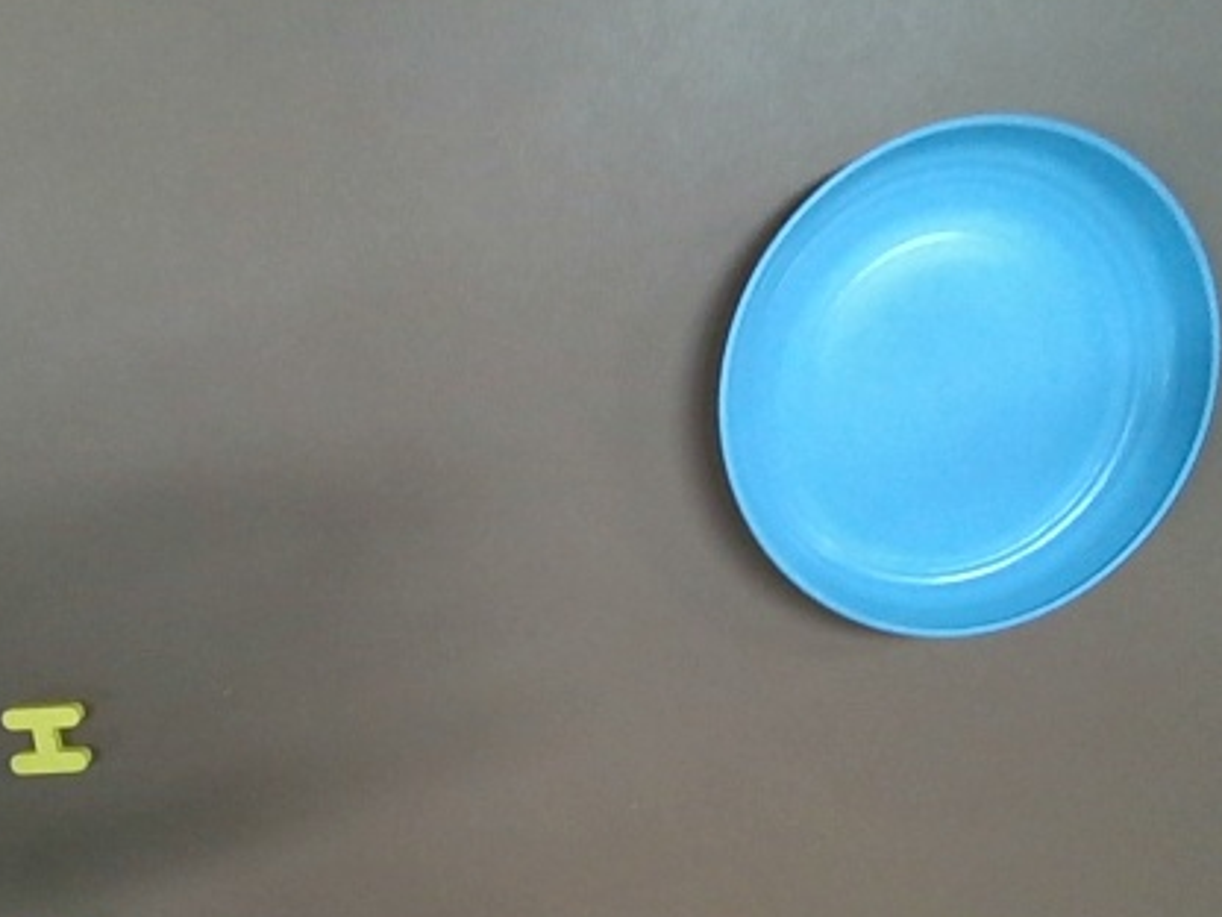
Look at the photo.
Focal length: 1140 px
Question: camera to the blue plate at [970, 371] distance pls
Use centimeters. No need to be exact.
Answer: The blue plate at [970, 371] sits about 45 cm away.

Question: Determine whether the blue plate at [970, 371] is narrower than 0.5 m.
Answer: Yes

